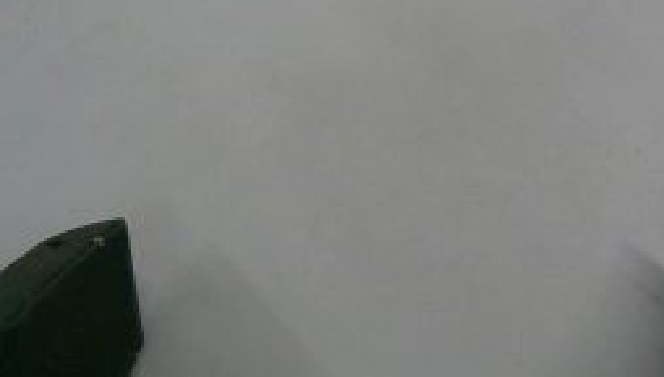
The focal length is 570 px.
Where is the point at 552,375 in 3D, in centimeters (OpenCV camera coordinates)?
(3.6, 3.1, 9.0)

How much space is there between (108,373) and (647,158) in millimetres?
102

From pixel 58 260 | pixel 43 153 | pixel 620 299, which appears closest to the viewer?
pixel 58 260

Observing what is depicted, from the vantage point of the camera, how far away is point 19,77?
0.410 feet

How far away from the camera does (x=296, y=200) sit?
0.353 feet

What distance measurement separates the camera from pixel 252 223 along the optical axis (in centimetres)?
10.6

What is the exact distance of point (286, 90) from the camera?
12.0cm

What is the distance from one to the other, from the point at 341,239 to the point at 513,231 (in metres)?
0.032

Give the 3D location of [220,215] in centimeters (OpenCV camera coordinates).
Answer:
(-2.1, 0.5, 10.7)

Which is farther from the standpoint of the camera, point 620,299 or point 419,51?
point 419,51

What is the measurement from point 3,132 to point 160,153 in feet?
0.109

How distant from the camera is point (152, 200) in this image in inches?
4.30

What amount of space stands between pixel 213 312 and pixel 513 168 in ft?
0.203

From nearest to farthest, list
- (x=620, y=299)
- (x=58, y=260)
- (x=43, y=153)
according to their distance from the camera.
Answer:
(x=58, y=260), (x=620, y=299), (x=43, y=153)

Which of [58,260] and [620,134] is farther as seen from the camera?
[620,134]

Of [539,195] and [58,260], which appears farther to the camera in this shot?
[539,195]

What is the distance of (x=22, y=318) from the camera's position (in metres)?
0.062

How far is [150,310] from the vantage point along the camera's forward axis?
10.0 centimetres

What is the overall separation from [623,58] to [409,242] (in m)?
0.064

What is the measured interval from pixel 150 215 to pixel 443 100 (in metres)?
0.062

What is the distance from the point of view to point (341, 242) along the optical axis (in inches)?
4.07

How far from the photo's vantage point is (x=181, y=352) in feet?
0.314

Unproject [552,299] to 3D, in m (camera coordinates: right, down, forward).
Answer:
(0.038, 0.019, 0.096)
